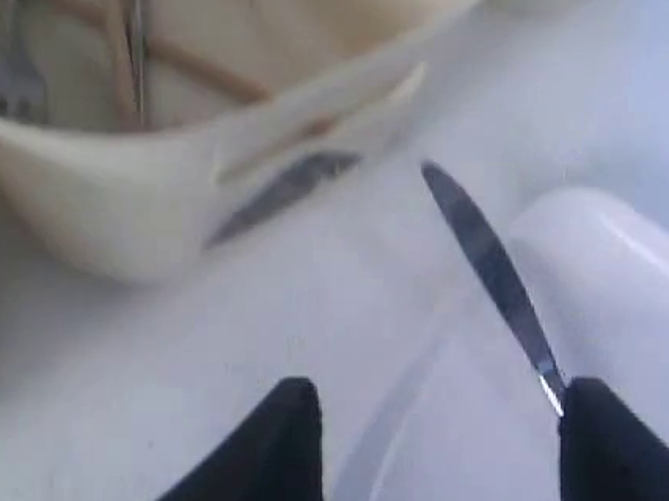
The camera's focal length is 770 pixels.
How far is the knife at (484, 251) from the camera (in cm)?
35.4
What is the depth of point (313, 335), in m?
0.316
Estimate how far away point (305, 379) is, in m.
0.303
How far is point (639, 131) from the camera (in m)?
0.406
